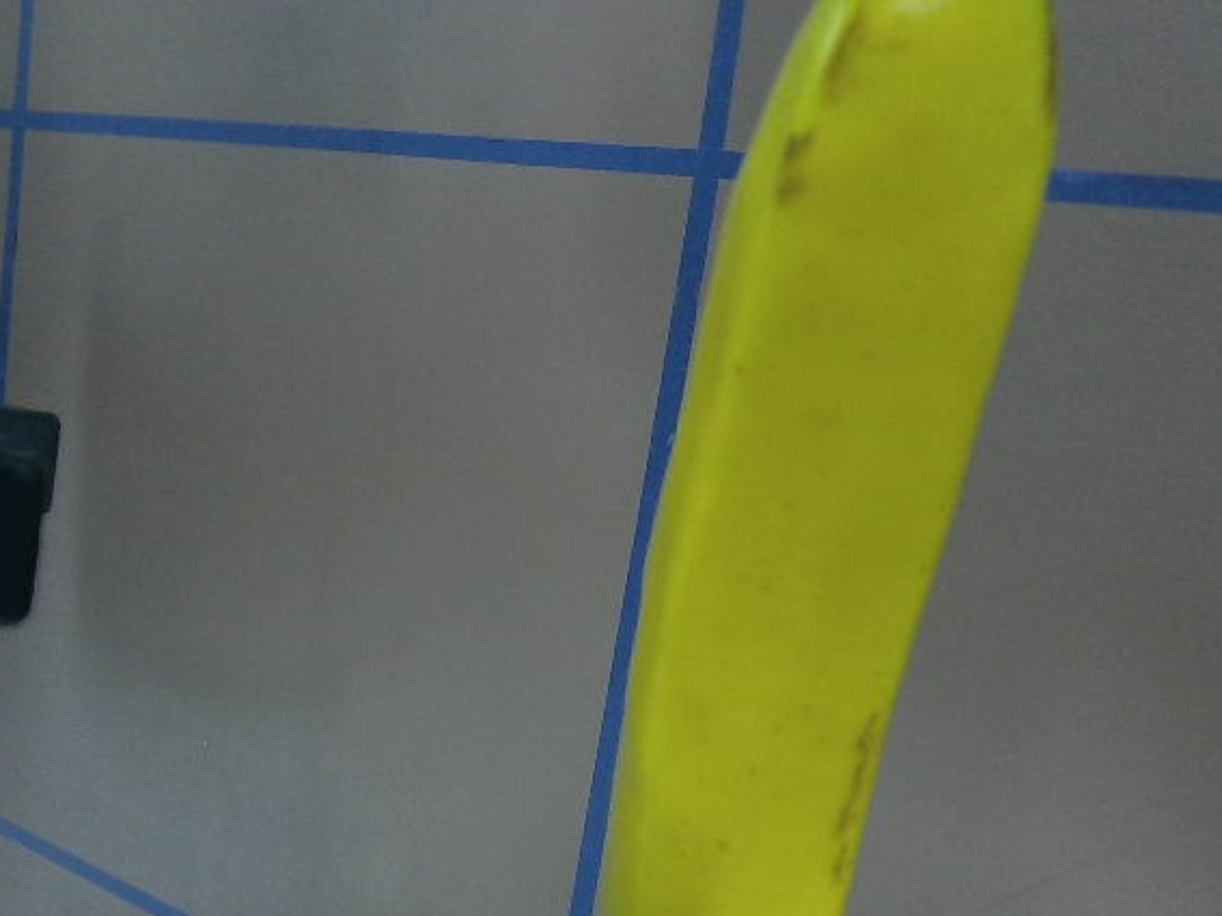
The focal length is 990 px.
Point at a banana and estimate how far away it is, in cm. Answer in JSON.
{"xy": [886, 205], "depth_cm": 9.5}
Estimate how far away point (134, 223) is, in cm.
50.1
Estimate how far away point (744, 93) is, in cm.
36.3
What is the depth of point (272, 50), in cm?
45.6
